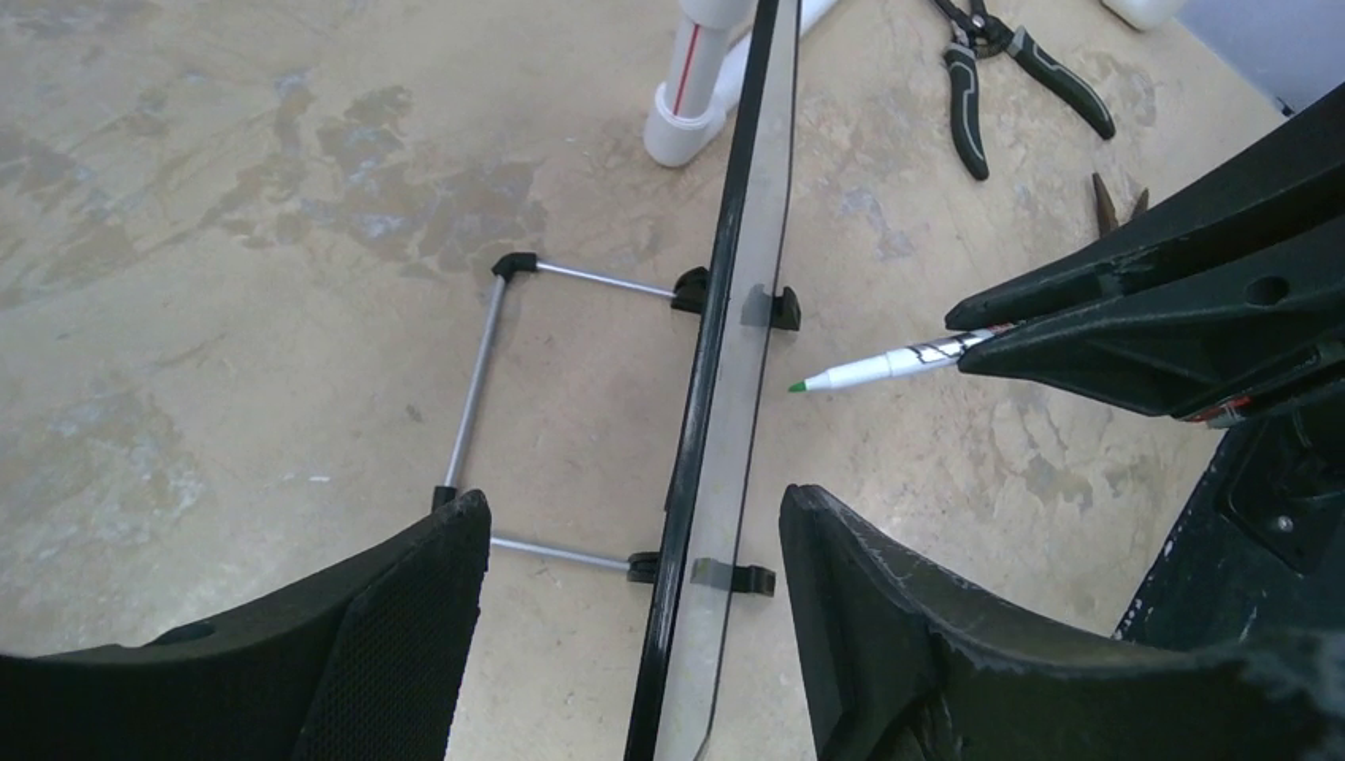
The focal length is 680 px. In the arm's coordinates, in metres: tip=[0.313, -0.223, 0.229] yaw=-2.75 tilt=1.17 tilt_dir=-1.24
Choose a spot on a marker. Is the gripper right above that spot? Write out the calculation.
Marker: pixel (917, 357)
Where the gripper would land: (600, 564)
Error right in the image ~ 0.097 m
Error up in the image ~ 0.059 m
Image right, in the arm's axes = (cos(yaw), sin(yaw)) = (cos(-2.75), sin(-2.75)) = (-0.924, -0.382)
Image up, in the arm's axes = (-sin(yaw), cos(yaw)) = (0.382, -0.924)
Move = error right * image right + error up * image up = 0.097 * (-0.924, -0.382) + 0.059 * (0.382, -0.924) = (-0.067, -0.092) m
Target = tip + move = (0.313, -0.223) + (-0.067, -0.092) = (0.246, -0.315) m
Length of the move = sqrt((-0.067)**2 + (-0.092)**2) = 0.114 m
Lined up (within 0.02 m)? 0.114 >= 0.02, so no
